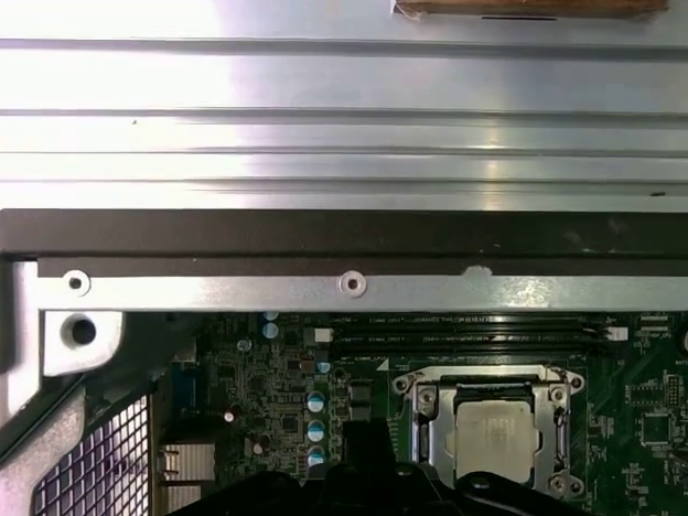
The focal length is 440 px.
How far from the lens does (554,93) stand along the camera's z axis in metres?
0.259

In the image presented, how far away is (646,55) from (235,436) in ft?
1.049

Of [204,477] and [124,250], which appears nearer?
[124,250]

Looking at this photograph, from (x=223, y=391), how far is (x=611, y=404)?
0.206m

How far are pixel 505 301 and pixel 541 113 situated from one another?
220mm

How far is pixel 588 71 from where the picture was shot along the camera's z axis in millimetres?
260

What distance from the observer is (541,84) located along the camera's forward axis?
0.849ft

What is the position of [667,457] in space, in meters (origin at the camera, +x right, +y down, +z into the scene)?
(0.175, 0.108, 0.234)

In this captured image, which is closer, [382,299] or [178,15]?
[382,299]

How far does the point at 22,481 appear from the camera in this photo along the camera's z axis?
9.1 cm

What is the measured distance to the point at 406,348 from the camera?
0.742 feet

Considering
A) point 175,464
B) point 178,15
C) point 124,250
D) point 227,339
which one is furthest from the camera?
point 178,15

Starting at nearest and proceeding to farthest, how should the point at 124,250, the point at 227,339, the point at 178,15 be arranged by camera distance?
1. the point at 124,250
2. the point at 227,339
3. the point at 178,15

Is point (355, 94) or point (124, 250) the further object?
point (355, 94)

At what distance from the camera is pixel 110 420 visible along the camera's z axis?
15.5 centimetres

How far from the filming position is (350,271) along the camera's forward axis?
79 mm

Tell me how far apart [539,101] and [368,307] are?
23.4 centimetres

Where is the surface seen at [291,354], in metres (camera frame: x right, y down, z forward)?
(-0.027, 0.050, 0.226)

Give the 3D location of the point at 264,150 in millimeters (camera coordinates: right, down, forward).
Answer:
(-46, -62, 255)

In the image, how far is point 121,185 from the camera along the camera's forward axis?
252 millimetres

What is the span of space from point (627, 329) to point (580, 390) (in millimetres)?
42

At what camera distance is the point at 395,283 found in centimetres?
8.0

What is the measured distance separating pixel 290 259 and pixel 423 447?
0.595 ft
